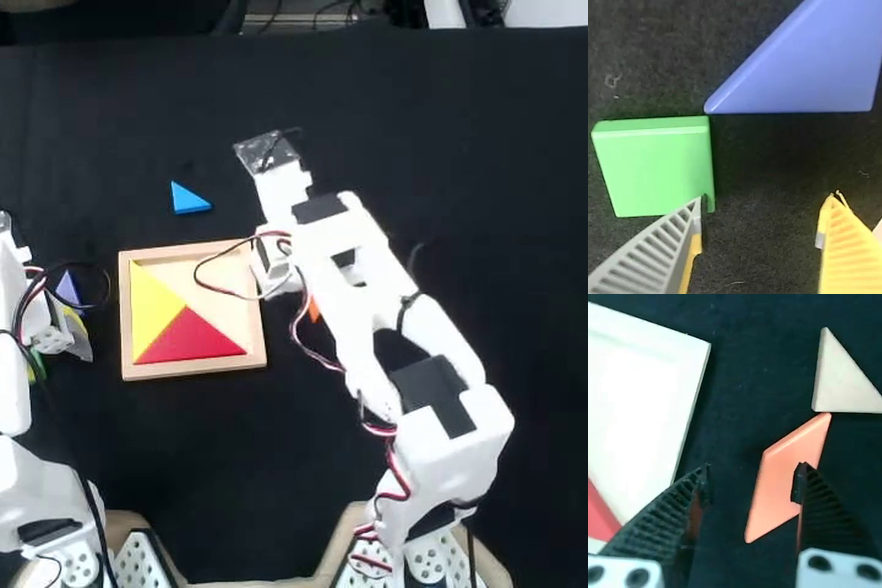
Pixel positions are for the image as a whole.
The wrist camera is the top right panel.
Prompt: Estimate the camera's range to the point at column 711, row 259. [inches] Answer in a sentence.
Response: From the lens, the point at column 711, row 259 is about 5.7 inches away.

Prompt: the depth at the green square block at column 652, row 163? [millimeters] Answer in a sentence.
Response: The depth of the green square block at column 652, row 163 is 109 millimeters.

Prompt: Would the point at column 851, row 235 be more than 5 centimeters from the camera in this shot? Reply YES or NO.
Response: YES.

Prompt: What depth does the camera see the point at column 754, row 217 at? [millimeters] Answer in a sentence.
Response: The distance from the camera to the point at column 754, row 217 is 132 millimeters.

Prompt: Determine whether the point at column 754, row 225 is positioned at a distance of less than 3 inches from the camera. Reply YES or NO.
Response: NO.

